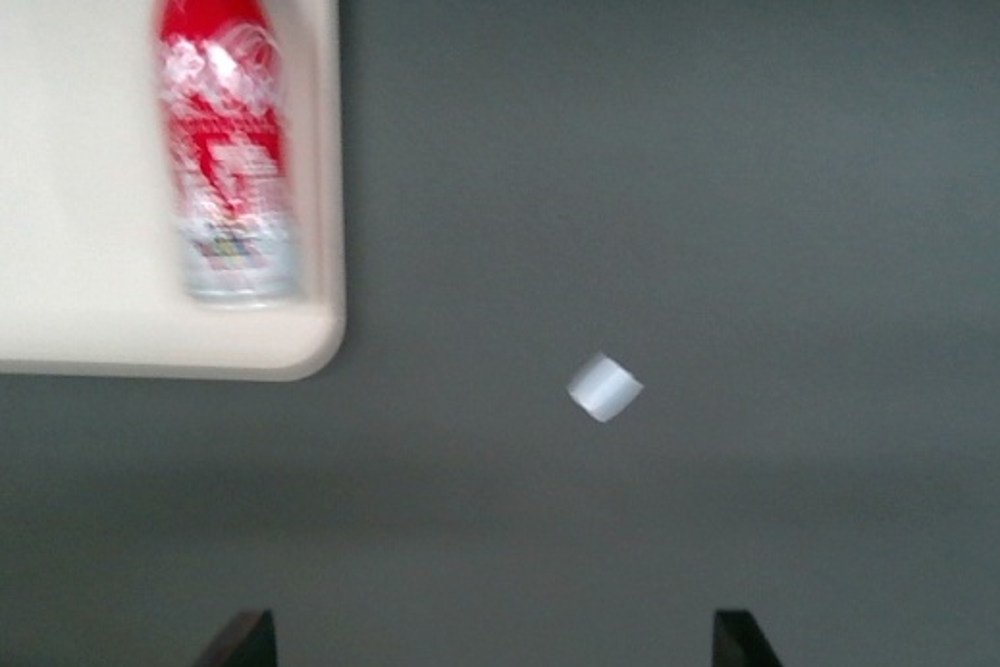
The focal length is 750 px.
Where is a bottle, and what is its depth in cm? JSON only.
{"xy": [224, 108], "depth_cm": 31.3}
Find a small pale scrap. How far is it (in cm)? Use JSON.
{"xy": [604, 390], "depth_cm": 39.6}
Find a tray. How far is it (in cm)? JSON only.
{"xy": [24, 195], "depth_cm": 36.2}
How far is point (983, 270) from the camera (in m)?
0.389
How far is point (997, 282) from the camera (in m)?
0.391
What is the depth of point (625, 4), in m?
0.352
